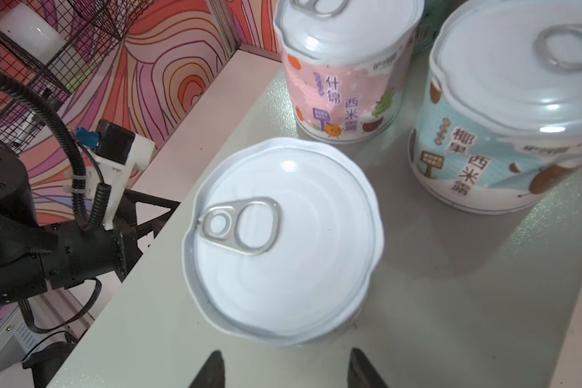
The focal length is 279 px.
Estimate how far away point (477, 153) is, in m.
0.118
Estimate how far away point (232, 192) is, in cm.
11.6
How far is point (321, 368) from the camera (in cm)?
13.7
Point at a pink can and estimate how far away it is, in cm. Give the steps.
Pixel: (347, 57)
Opposite edges: (280, 50), (411, 50)
Apparent size = 411 - 280 = 131 px
Physical size: about 6.6 cm
Distance from the camera = focal length * physical size / apparent size = 279 * 6.6 / 131 = 14.1 cm
